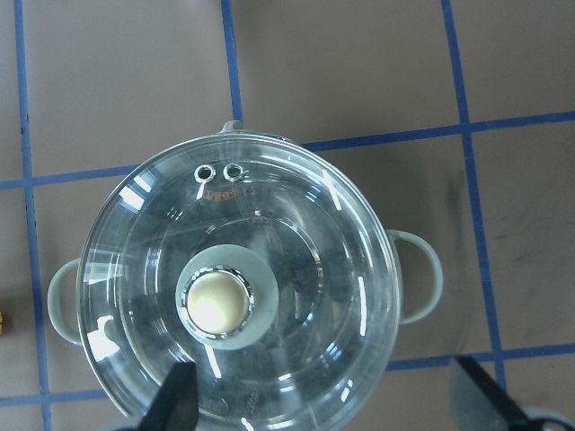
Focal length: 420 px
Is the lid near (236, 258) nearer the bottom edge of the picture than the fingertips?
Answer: No.
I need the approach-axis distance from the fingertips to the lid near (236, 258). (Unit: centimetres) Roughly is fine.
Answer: 11 centimetres ahead.
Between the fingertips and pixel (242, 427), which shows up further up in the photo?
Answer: In the photo, the fingertips appear further up.
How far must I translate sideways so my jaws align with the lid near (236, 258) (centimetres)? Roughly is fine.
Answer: Looks like 5 centimetres left.
